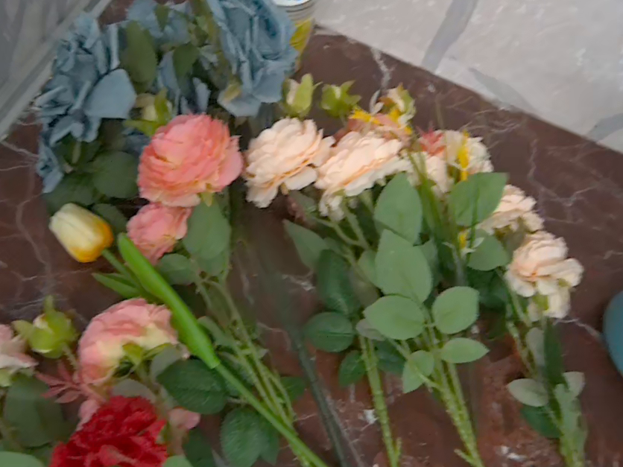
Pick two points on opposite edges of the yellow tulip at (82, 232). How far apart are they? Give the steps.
Physical size ≈ 4.5 cm
Endpoints: (59, 208), (102, 253)
Size in pixels = √((102 - 59)² + (253 - 208)²) = 62 px
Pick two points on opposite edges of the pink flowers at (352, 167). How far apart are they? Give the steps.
Physical size ≈ 6.5 cm
Endpoints: (320, 191), (394, 138)
Size in pixels = √((394 - 320)² + (191 - 138)²) = 91 px
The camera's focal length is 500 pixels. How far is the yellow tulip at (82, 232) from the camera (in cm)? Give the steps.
Depth = focal length · physical size / size in pixels = 500 · 4.5 / 62 = 36.3 cm
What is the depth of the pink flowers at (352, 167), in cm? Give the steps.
Depth = focal length · physical size / size in pixels = 500 · 6.5 / 91 = 35.7 cm
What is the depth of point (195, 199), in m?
0.346
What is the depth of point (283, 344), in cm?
39.9
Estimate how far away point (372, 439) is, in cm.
38.0
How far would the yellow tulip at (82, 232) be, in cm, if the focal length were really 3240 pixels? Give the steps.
Depth = focal length · physical size / size in pixels = 3240 · 4.5 / 62 = 235.2 cm
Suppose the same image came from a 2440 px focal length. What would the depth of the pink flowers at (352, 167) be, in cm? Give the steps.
Depth = focal length · physical size / size in pixels = 2440 · 6.5 / 91 = 174.3 cm
